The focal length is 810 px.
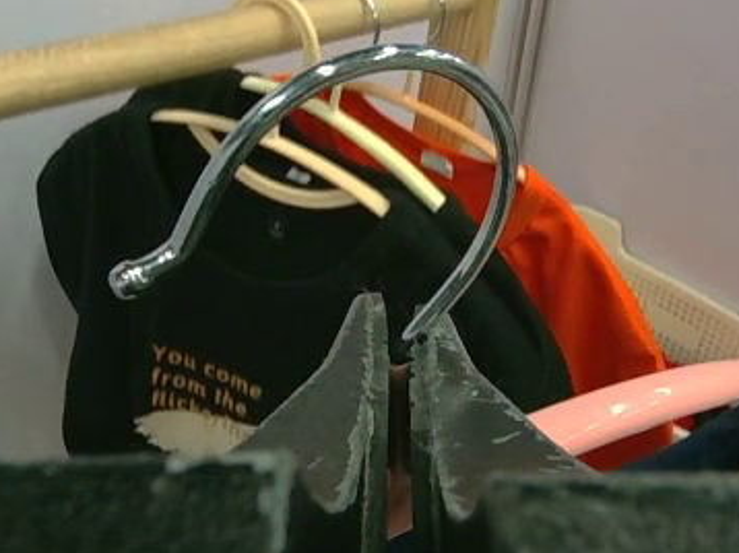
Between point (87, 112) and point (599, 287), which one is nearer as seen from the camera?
point (599, 287)

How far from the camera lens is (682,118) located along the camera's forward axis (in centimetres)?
87.9

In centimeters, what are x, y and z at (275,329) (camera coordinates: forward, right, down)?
(51.8, -5.9, 3.3)

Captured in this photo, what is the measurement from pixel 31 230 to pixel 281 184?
329mm

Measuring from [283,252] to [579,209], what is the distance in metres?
0.616

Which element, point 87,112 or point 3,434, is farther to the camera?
point 3,434

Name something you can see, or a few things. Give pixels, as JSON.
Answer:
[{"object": "hook", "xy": [387, 58]}]

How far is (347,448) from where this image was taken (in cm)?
8.2

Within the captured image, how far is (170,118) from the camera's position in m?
0.511

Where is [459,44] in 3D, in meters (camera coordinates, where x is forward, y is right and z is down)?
(0.532, 0.061, -0.157)

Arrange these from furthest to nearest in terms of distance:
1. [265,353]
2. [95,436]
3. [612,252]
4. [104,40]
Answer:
[612,252] > [95,436] > [265,353] > [104,40]

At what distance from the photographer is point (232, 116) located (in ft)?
1.706

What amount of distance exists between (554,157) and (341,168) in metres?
0.607

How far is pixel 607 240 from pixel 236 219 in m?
0.624

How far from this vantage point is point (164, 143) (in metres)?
0.521

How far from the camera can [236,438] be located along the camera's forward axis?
58.9 centimetres

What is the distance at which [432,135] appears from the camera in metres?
0.553

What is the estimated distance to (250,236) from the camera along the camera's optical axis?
0.515 meters
